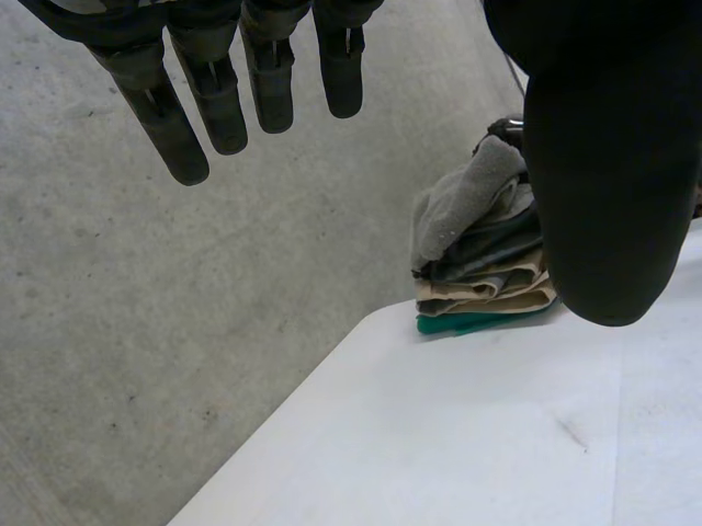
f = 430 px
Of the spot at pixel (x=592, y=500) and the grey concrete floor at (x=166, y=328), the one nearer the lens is the spot at pixel (x=592, y=500).
